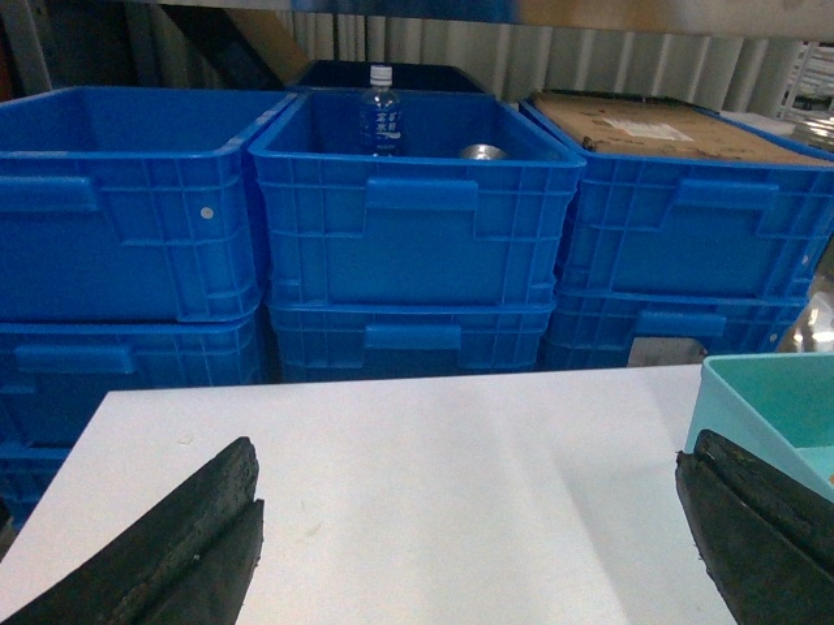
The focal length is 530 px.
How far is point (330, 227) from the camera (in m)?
0.508
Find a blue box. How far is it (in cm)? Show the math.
Position in the image: (426, 227)
Endpoints: (266, 198), (570, 198)
Apparent span = 570 - 266 = 304 px
Physical span ~ 29.1 cm
Depth = focal length * physical span / apparent span = 530 * 29.1 / 304 = 50.7 cm
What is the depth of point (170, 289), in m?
0.485
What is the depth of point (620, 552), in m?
0.373
